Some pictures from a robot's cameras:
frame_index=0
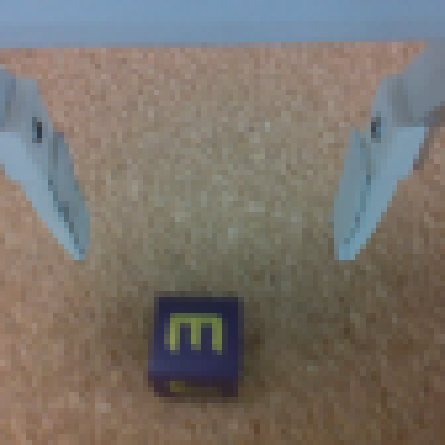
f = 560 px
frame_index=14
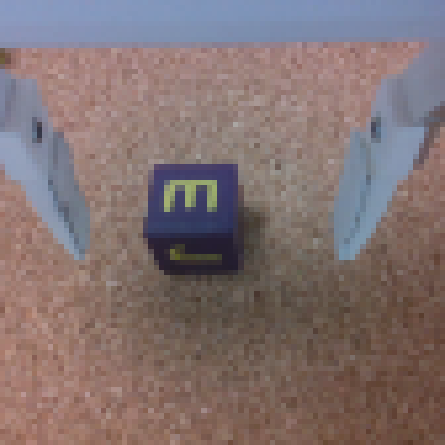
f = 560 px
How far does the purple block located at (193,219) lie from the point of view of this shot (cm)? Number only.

21.5

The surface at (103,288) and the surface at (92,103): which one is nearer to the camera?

surface at (103,288)

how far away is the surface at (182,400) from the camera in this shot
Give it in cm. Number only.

21.4

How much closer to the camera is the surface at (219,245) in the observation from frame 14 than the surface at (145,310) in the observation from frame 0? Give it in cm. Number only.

3.9

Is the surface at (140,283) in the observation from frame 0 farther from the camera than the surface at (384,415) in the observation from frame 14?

Yes.

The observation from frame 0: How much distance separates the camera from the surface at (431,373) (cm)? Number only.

24.6

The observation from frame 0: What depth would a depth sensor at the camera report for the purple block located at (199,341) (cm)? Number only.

21.6

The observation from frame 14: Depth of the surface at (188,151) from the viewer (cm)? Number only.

27.4

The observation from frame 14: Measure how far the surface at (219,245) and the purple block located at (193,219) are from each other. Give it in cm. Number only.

1.5

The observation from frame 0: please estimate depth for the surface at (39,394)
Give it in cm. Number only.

23.9

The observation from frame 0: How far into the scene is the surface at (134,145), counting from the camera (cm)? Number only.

30.4

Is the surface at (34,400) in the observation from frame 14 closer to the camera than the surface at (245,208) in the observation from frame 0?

Yes.

